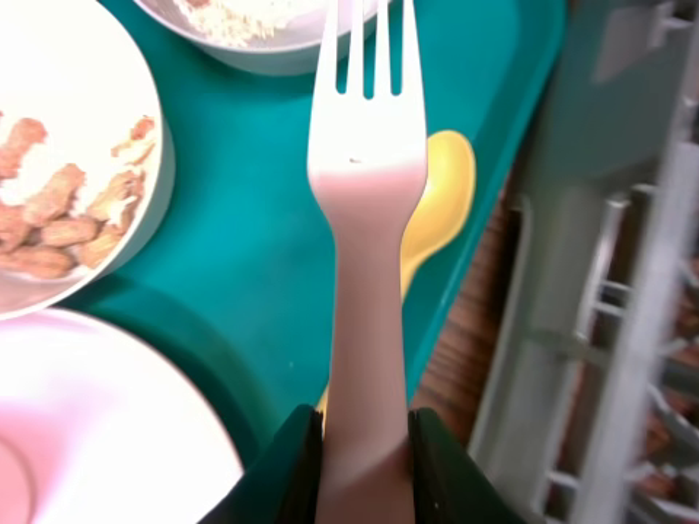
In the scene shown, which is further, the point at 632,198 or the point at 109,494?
the point at 109,494

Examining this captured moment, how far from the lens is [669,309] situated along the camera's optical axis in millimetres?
105

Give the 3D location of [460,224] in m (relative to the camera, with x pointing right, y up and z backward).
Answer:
(0.047, 0.015, -0.195)

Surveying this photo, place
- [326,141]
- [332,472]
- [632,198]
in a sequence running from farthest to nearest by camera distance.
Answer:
[632,198] > [326,141] > [332,472]

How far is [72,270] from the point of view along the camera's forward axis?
0.628 ft

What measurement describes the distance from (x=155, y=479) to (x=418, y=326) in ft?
0.412

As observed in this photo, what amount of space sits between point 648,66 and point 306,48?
108 mm

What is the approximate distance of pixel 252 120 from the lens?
208 mm

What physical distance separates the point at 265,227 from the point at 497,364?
0.360 feet

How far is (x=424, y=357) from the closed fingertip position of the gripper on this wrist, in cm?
10.1

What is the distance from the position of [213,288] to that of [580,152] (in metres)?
0.152

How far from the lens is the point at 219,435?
0.609 ft

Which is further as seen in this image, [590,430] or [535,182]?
[535,182]

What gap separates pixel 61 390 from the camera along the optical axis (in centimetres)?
19.8

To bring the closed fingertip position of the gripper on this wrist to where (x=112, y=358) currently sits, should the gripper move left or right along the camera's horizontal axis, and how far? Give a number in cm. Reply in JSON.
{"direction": "left", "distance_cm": 9.8}

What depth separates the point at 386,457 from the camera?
0.283ft

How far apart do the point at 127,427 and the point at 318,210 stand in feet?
0.395

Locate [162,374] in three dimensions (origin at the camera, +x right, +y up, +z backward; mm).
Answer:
(-74, -45, -189)

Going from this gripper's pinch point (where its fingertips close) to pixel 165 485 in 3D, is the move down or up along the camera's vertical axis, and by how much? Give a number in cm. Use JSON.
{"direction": "down", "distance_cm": 5.8}

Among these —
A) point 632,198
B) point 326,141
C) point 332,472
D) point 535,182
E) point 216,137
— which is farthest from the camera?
point 216,137

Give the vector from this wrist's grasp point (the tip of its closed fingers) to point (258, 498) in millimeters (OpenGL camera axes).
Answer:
(-14, 5, 36)

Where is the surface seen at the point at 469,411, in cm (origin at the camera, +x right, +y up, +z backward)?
(5.3, -6.5, -20.5)

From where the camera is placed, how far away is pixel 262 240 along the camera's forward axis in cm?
20.5

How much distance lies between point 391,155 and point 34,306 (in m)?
0.130

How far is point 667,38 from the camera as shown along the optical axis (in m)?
0.124

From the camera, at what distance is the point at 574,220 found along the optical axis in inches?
6.04

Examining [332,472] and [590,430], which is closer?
[332,472]
